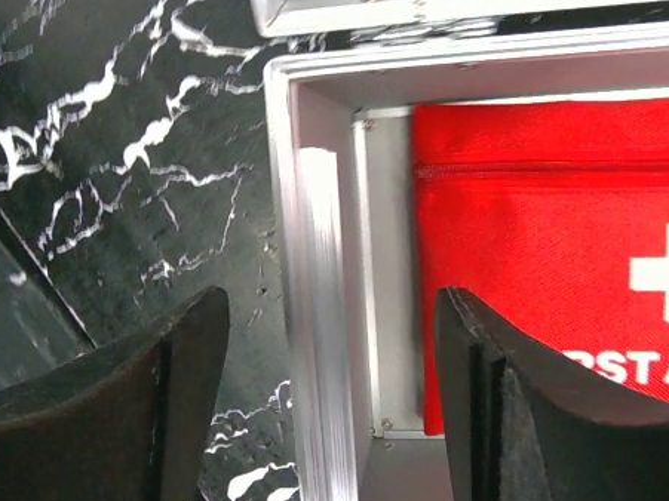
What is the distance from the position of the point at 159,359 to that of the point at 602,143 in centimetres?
18.1

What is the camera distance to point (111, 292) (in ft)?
0.944

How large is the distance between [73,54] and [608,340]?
0.262 metres

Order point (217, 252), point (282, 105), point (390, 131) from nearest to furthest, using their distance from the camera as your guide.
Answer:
1. point (282, 105)
2. point (390, 131)
3. point (217, 252)

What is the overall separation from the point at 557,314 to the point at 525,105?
0.265ft

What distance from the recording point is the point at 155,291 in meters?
0.283

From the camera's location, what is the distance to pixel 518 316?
224 mm

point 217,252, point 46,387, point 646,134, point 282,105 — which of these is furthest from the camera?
point 217,252

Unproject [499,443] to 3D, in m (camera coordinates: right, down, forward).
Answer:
(0.025, 0.029, 0.087)

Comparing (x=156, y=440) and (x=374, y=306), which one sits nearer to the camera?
(x=156, y=440)

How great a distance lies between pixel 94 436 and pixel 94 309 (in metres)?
0.237

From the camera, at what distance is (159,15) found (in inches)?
10.26

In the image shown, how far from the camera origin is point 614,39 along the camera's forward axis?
0.125 m

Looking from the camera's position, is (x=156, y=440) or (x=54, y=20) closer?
(x=156, y=440)

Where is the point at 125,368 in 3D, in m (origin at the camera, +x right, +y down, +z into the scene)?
(-0.032, 0.018, 0.090)

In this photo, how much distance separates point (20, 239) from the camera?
0.292 m

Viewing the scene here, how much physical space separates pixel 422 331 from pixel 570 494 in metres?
0.203

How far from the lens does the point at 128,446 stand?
0.269 ft

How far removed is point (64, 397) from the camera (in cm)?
7.7

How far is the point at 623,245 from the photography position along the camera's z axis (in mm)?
211

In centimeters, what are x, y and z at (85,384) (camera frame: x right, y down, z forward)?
(-3.5, 1.9, 8.3)

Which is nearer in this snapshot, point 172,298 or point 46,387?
point 46,387

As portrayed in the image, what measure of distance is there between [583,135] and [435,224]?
65mm
